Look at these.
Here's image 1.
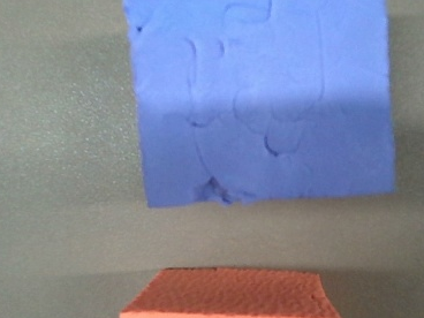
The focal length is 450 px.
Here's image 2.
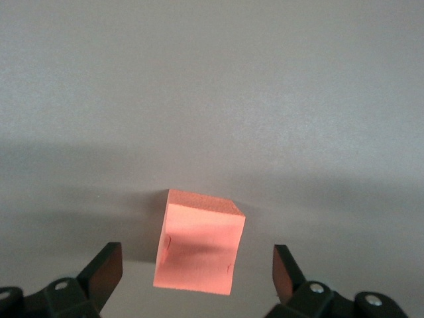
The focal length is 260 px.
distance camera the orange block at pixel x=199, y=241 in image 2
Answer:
7.2 inches
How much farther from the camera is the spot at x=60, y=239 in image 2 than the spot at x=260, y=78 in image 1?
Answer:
4.7 inches
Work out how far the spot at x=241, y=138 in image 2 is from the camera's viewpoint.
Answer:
9.4 inches
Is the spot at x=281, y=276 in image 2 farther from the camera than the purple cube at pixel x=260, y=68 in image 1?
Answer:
yes
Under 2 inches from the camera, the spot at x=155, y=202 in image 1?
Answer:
no
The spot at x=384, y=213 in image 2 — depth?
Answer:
10.6 inches
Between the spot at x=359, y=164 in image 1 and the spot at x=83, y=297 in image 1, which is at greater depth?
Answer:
the spot at x=83, y=297 in image 1
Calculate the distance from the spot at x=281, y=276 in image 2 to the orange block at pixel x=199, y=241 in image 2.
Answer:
2.7 inches
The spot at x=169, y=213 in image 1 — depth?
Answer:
6.7 inches
